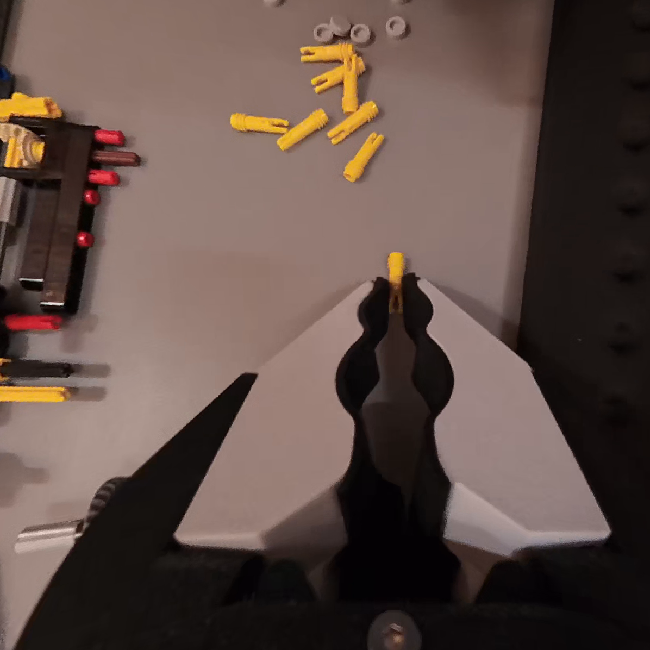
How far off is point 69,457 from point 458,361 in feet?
0.450

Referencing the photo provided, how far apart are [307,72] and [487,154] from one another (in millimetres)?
77

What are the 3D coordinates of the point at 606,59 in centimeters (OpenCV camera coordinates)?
(9.2, -8.6, 13.0)

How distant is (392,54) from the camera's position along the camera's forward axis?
0.169 meters

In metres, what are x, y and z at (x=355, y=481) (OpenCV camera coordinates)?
(0.006, 0.026, 0.073)

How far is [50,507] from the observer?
0.528 feet

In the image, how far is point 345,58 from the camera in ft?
0.543

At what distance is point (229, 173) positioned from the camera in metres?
0.173

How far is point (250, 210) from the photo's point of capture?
0.168 m

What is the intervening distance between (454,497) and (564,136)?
0.124 metres

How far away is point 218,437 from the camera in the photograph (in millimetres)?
85

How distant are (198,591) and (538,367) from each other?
10.2 centimetres

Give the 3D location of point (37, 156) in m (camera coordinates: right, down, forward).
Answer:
(-0.100, -0.060, 0.180)

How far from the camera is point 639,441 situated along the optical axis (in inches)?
4.18

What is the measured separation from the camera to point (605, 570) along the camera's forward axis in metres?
0.053

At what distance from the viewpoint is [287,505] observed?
7.0cm
